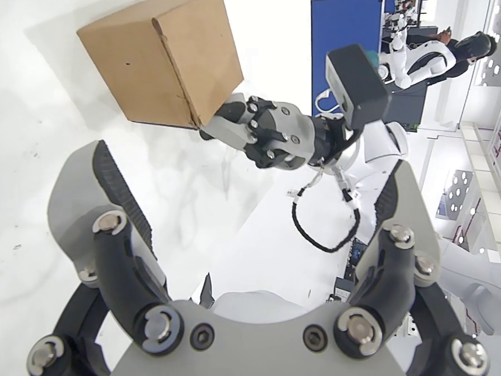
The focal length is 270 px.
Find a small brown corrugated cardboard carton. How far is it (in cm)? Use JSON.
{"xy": [164, 56], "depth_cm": 17.2}
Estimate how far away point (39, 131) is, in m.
0.177
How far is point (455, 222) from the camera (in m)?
5.795
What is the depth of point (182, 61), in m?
0.179
